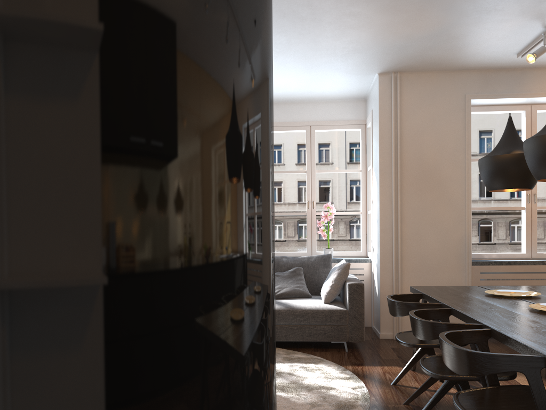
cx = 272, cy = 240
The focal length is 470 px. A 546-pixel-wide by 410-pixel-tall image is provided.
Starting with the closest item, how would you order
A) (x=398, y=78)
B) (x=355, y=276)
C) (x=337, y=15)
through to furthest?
(x=337, y=15)
(x=398, y=78)
(x=355, y=276)

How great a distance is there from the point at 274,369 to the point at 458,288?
3.81 m

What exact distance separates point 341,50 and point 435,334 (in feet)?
9.62

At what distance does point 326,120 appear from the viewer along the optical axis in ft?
19.5

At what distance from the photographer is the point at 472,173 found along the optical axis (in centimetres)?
4907

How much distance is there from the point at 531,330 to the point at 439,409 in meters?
1.09

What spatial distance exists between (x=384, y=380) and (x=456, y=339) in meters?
1.53

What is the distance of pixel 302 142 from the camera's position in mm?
60263

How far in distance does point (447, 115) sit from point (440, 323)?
10.5ft

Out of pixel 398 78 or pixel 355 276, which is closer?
pixel 398 78

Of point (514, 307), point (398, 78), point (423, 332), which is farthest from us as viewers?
point (398, 78)

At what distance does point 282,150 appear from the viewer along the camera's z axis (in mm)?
60979

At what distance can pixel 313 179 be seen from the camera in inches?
234

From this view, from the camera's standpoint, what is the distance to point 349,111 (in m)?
5.91

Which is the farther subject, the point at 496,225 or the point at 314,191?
the point at 496,225

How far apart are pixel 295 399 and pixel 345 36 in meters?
2.95

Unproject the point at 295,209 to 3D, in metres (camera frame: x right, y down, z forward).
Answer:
(2.90, -4.03, 60.39)

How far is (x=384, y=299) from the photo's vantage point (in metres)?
4.98

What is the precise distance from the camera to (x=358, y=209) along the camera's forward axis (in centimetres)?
5800

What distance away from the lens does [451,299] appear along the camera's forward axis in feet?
10.3

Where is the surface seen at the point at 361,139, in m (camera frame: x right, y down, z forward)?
(1.11, -1.26, 5.90)

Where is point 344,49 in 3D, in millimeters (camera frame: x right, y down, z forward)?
(651, -1733, 4281)
